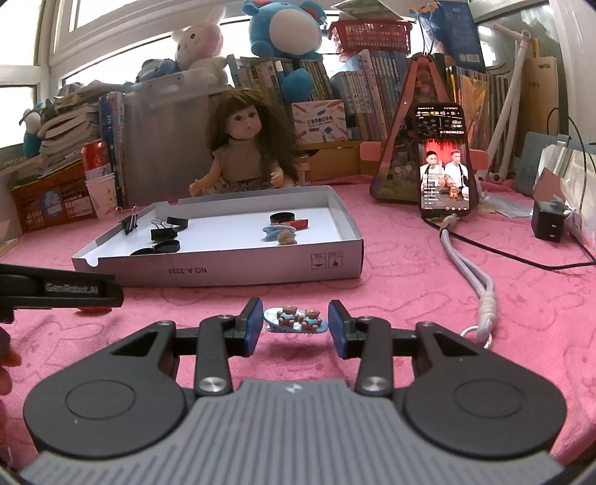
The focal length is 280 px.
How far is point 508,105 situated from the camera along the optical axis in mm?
463

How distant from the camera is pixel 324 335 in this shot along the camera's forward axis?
175mm

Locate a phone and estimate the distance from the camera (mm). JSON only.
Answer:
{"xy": [445, 164], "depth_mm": 346}

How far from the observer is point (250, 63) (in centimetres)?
57.8

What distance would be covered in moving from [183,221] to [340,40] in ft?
1.882

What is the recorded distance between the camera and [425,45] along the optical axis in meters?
0.571

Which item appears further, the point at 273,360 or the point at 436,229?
the point at 436,229

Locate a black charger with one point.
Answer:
(548, 224)

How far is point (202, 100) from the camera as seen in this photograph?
55.5cm

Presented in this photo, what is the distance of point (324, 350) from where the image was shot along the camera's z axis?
16.3cm

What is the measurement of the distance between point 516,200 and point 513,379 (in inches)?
21.56

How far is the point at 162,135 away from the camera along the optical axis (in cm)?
56.9

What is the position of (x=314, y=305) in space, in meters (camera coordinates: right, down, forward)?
(0.015, 0.051, 0.207)

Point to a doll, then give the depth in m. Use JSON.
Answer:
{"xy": [242, 149], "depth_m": 0.513}

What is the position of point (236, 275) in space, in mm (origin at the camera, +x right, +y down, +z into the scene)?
(-51, 33, 234)

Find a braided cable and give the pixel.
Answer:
[469, 276]

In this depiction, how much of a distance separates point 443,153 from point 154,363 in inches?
16.06

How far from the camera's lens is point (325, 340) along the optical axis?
17.0 centimetres

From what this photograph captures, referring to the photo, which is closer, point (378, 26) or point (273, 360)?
point (273, 360)

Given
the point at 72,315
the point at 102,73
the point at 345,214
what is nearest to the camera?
the point at 72,315

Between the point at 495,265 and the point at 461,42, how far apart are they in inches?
25.51
